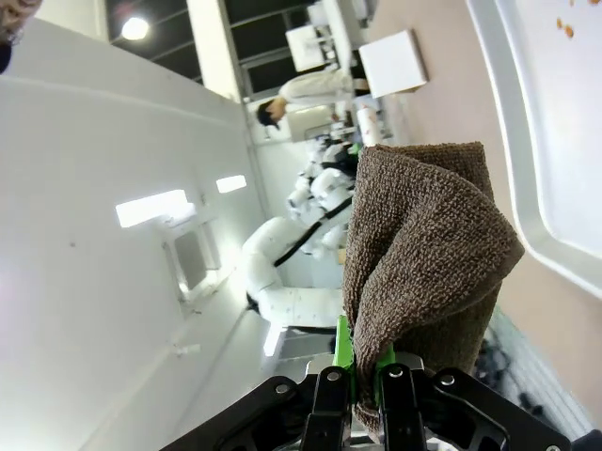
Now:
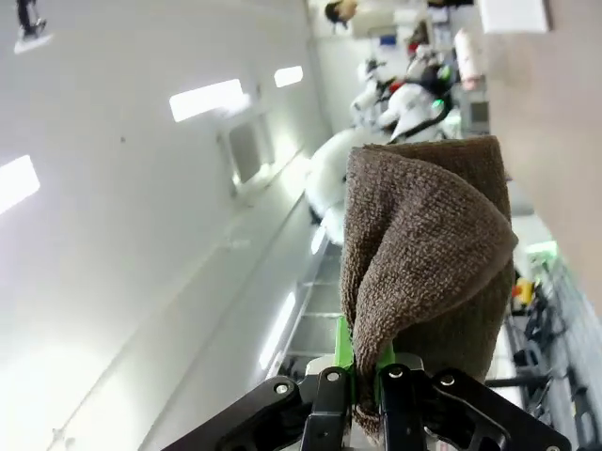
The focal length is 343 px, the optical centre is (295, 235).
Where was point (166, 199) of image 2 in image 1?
[115, 304]
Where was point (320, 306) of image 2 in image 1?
hidden
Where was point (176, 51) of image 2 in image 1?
[122, 158]
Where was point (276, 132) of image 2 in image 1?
[220, 239]
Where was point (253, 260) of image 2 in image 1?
[206, 366]
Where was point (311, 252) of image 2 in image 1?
[265, 356]
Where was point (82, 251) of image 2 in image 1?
[34, 349]
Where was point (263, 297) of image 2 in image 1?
[220, 402]
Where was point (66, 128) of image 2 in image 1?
[19, 226]
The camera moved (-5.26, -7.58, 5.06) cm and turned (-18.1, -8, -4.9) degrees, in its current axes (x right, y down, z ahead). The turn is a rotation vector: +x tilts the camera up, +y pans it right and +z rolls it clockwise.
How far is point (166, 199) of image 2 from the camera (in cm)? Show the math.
In image 1: (115, 304)
Lens distortion: too large to triangulate
Depth ≈ 229.0 cm
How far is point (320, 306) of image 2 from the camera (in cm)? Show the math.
In image 1: hidden, so can't triangulate
Depth ≈ 404.6 cm
